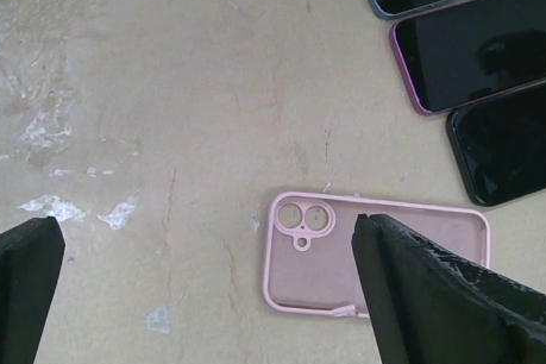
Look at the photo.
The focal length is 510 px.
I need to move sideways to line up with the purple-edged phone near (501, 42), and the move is 0.198m to the right.
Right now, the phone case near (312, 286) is 0.203m from the gripper tips.
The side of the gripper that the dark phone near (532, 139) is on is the right.
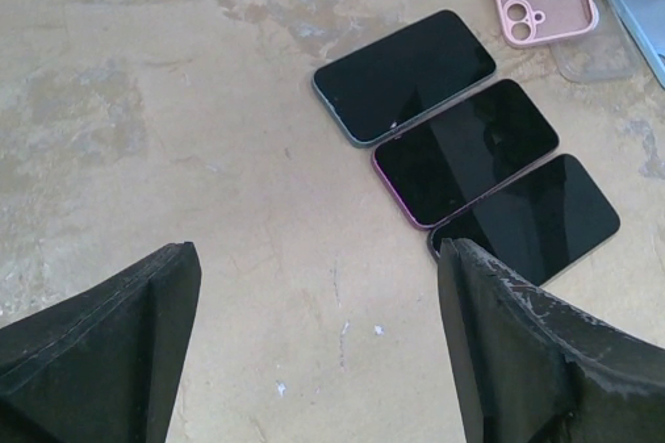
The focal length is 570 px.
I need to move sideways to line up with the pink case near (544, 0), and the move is 0.174m to the right.
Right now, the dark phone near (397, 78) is 0.303m from the gripper tips.
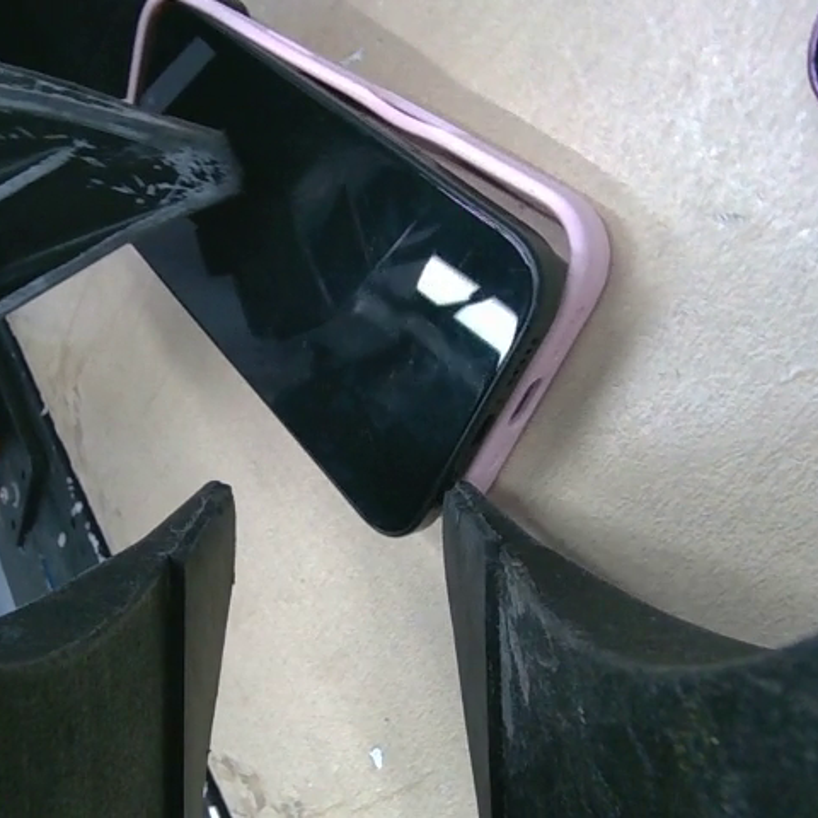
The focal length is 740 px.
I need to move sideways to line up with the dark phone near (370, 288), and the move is 0.007m to the right.
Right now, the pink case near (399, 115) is 0.084m from the gripper tips.
